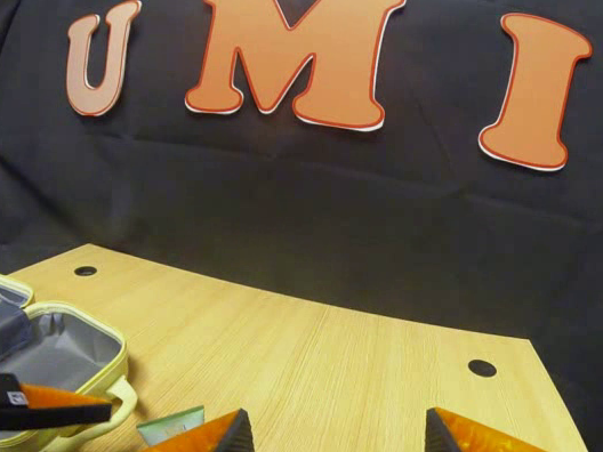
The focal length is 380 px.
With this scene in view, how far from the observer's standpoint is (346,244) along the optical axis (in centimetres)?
62.3

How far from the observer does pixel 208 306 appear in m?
0.63

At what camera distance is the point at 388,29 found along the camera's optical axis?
0.47 m

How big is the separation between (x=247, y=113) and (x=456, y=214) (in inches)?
15.32

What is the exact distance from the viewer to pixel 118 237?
0.78 m

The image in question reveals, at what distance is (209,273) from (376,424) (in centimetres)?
47.8

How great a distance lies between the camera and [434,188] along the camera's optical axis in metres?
0.54

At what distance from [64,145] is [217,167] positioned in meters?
0.45

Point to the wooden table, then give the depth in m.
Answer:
(331, 381), 0.466 m

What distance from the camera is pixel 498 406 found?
16.16 inches

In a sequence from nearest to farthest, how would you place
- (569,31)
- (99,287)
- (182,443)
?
(182,443), (569,31), (99,287)

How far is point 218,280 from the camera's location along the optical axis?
73.8 cm

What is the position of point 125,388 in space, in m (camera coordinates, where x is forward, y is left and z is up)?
(0.343, 0.207, -0.201)

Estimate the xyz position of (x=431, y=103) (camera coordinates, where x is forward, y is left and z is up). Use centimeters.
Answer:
(49.9, -18.8, 21.3)

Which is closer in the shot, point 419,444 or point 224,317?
point 419,444

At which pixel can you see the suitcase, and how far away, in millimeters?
(40,353), 401 millimeters

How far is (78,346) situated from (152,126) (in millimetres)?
463

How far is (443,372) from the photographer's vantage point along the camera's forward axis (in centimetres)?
49.7

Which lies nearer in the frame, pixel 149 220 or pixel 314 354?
pixel 314 354
